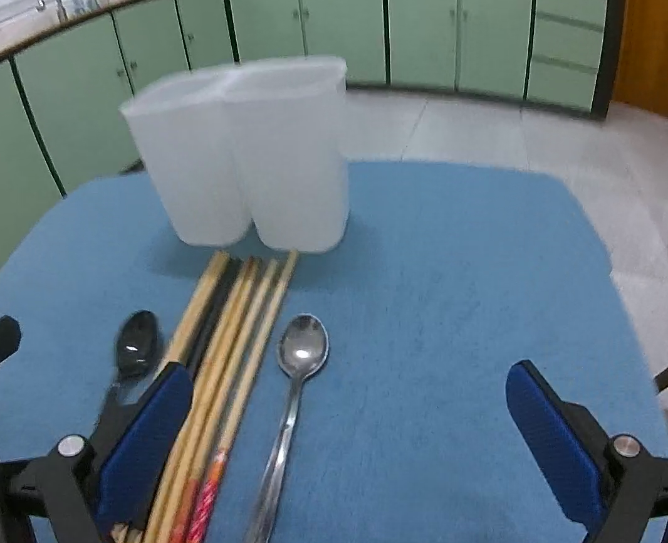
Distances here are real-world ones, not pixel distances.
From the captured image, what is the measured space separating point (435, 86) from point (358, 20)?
1.747 ft

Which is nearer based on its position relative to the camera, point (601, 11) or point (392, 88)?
point (601, 11)

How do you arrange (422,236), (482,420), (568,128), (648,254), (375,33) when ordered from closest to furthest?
(482,420), (422,236), (648,254), (568,128), (375,33)

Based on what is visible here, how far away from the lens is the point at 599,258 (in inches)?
9.91

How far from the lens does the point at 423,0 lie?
1473 millimetres

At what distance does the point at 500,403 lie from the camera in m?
0.185

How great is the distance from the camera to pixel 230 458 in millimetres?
179

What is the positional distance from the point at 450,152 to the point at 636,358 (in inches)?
52.47

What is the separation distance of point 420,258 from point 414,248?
1.1 cm

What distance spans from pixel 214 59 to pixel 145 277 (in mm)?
2019

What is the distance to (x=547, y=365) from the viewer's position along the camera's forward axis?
0.196 meters

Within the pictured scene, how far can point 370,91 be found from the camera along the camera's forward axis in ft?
6.360

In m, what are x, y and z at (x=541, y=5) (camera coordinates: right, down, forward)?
(0.950, -1.228, 1.267)

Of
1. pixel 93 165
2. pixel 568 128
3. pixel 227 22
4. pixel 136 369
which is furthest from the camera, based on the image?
pixel 227 22

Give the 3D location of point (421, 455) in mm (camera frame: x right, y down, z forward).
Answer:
(42, 91, 172)

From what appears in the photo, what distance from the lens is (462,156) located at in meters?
1.361

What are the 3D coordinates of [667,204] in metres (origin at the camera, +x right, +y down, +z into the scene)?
(1.294, -0.252, 1.058)

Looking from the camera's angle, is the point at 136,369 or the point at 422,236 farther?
the point at 422,236

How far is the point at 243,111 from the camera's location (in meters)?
0.205

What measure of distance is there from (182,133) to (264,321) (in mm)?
131

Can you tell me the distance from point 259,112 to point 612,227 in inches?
48.70

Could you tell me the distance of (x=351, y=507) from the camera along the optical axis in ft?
0.514

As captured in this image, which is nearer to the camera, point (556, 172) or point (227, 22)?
point (556, 172)
